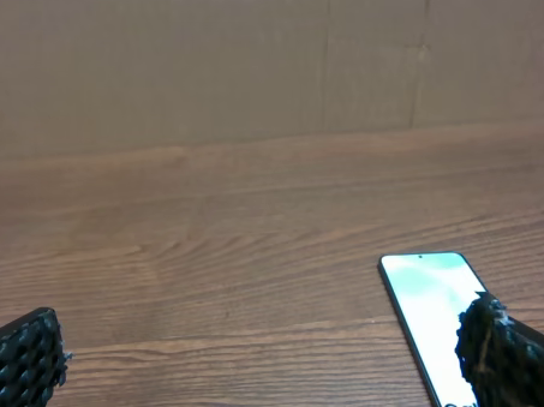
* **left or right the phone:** right
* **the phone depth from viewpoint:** 320 millimeters
